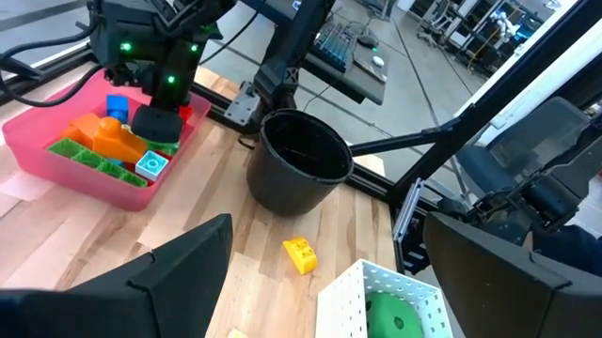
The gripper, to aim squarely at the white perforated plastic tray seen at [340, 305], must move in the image down.
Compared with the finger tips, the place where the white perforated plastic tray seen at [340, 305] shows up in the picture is lower.
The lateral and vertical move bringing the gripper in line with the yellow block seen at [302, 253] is 13 mm left and 243 mm down.
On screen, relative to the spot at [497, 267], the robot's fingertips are higher.
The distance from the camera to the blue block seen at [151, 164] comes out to 435 mm.
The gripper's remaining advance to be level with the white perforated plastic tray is 226 mm.
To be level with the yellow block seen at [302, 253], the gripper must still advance 329 mm.
